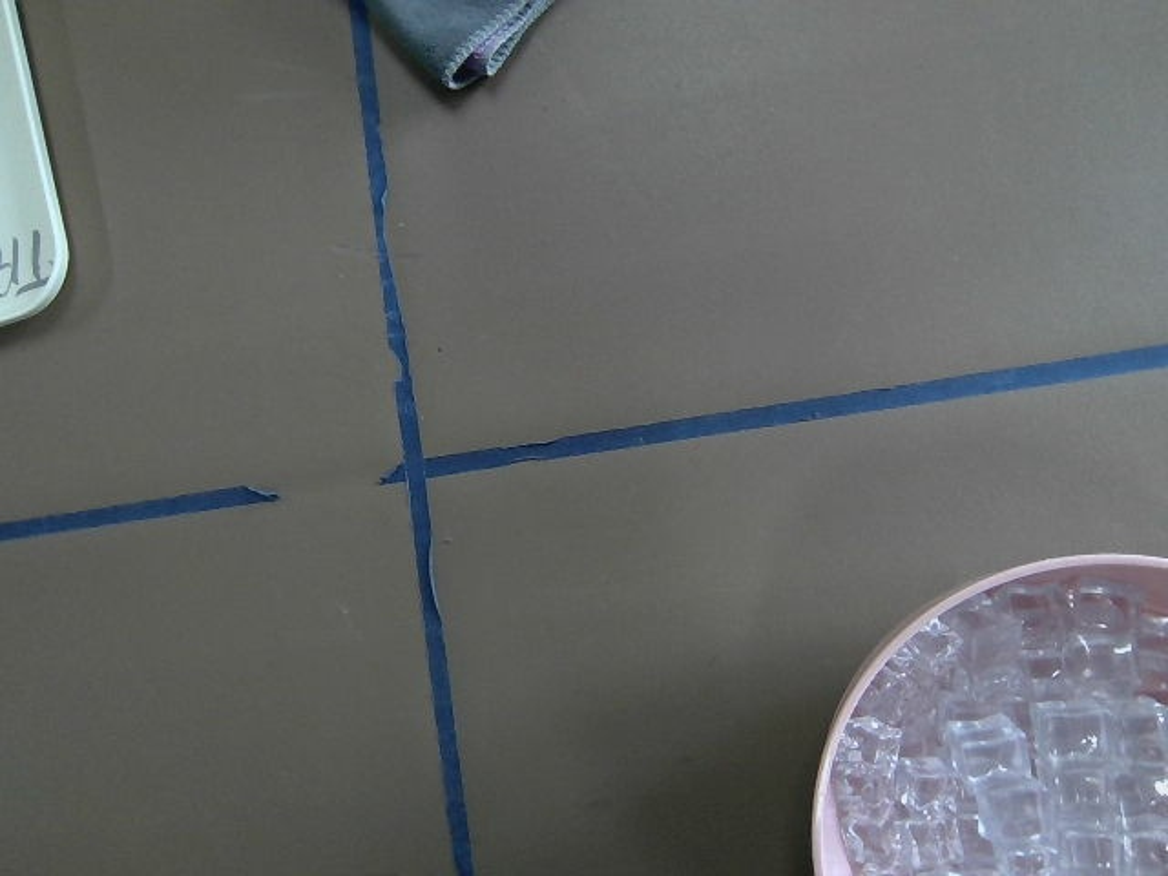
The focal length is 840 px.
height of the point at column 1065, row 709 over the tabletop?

~5.4 cm

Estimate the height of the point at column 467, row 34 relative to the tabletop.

~1.9 cm

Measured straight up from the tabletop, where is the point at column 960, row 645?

~5.6 cm

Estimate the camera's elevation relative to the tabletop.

~40.7 cm

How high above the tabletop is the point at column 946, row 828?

~5.1 cm

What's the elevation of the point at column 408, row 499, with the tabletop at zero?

~0.0 cm

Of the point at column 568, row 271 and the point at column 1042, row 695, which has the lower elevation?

The point at column 568, row 271

